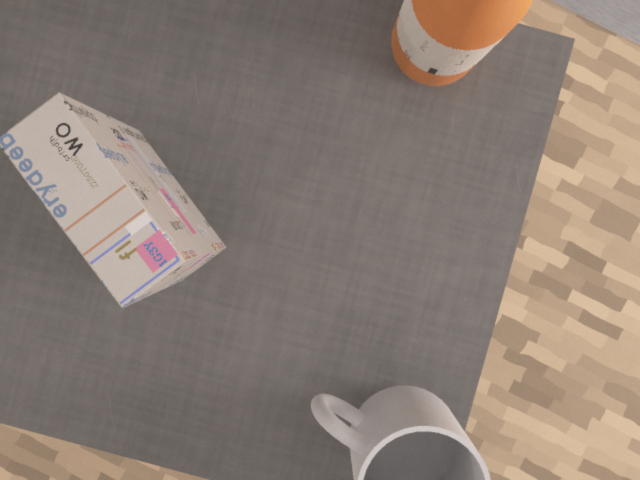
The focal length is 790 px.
Question: The point at (131, 164) or the mug at (407, 450): which one is nearer the camera?
Answer: the point at (131, 164)

Question: How far off is the point at (407, 422) from whoever took this picture?
Answer: 44.8 cm

Question: From where this photo was taken, how far away is the box at (111, 197)?
Answer: 37.1 cm

Question: Tell me how far into the scene the point at (515, 22) sits, measured from the camera.
Answer: 39.4 cm

